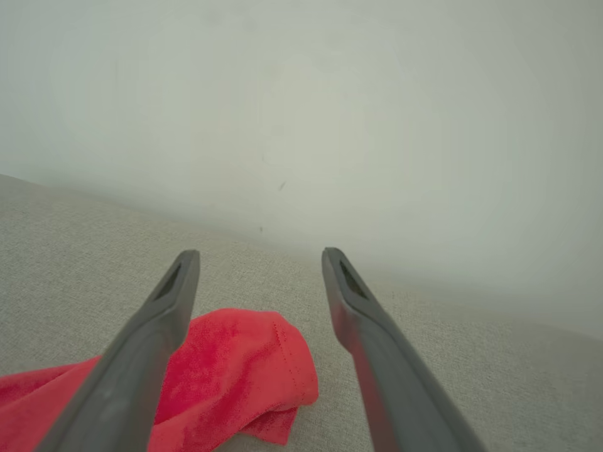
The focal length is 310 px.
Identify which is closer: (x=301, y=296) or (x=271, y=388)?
(x=271, y=388)

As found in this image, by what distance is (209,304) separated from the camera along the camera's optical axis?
28.3cm

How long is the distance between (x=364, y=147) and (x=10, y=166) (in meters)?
0.657

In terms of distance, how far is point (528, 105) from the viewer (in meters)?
0.355

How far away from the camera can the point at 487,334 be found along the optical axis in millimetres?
325

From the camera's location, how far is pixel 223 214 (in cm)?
50.3

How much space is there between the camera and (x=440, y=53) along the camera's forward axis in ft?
1.119

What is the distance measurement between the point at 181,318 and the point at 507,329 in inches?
14.32

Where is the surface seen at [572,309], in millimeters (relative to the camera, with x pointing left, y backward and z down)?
(-402, -487, 124)

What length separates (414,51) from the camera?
0.343 m

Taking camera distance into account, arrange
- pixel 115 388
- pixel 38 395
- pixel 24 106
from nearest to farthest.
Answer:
pixel 115 388
pixel 38 395
pixel 24 106

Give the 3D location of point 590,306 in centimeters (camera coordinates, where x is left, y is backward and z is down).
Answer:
(-42.2, -47.8, 11.7)

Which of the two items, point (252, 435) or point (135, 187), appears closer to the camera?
point (252, 435)

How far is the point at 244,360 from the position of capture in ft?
0.754

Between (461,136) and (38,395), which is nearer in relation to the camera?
(38,395)

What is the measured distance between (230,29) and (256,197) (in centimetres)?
22.5

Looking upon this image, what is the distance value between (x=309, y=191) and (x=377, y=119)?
0.131 metres

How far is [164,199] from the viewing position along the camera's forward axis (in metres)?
0.506

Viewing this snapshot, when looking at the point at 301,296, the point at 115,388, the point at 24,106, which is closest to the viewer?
the point at 115,388

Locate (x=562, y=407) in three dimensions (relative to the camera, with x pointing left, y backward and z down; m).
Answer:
(-0.218, -0.270, 0.152)

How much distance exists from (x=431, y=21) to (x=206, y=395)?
404 millimetres

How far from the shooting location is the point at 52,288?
25.9 centimetres
